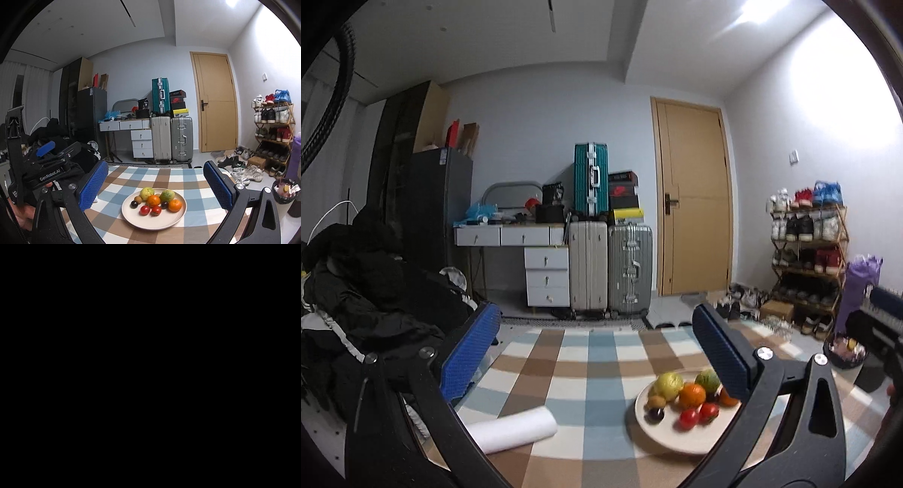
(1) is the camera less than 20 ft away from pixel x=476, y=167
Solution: Yes
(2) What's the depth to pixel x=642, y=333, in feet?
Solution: 1.9
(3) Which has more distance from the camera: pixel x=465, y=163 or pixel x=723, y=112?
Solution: pixel x=723, y=112
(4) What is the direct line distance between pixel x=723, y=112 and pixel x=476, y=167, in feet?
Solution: 10.1
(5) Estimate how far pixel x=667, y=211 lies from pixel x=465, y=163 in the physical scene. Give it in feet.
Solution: 7.1
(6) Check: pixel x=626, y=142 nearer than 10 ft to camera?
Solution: Yes
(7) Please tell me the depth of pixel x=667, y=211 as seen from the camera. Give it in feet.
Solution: 7.6
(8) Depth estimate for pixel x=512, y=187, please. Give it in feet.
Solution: 7.2
